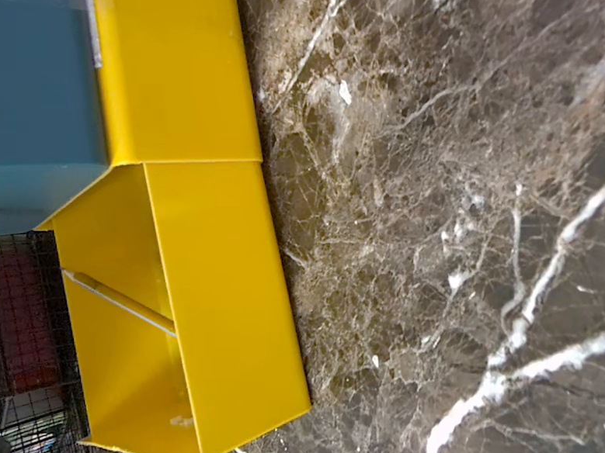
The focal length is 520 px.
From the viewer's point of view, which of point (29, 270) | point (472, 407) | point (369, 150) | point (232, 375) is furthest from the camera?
point (29, 270)

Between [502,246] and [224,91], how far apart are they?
0.182 meters

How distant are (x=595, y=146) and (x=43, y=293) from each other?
720 millimetres

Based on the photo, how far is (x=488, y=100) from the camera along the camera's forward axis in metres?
0.180

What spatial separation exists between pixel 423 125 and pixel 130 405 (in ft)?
1.017

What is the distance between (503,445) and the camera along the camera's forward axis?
0.190 m

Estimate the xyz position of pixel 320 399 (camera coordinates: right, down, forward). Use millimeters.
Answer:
(12, 86, 294)

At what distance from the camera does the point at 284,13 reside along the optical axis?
287mm

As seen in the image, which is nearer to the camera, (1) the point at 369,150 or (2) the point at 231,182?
(1) the point at 369,150

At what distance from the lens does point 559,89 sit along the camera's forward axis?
155 mm

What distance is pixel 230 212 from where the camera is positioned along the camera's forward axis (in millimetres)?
293

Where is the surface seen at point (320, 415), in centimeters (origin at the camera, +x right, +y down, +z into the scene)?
(1.2, 9.5, 29.5)

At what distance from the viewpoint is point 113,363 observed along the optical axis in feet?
1.392

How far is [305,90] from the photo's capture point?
0.913ft

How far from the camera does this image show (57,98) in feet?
0.885

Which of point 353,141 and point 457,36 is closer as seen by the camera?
point 457,36

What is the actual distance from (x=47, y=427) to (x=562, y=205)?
0.743 m

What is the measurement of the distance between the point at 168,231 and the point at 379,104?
0.115m

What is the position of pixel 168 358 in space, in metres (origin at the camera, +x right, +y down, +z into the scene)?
(-0.093, 0.092, 0.444)

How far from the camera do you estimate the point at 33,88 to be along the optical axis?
0.265 meters

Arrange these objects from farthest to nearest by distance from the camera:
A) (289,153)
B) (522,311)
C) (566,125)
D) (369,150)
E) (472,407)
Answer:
(289,153) > (369,150) > (472,407) > (522,311) > (566,125)

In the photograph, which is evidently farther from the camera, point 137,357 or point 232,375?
point 137,357

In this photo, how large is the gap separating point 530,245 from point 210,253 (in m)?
0.164
